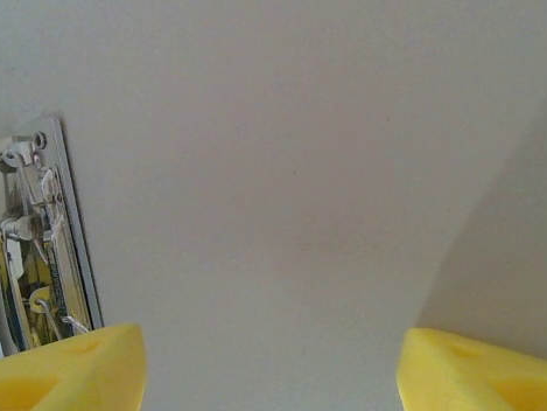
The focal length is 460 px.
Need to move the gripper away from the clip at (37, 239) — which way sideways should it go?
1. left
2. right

2. right

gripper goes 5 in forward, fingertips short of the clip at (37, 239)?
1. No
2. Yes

1. No

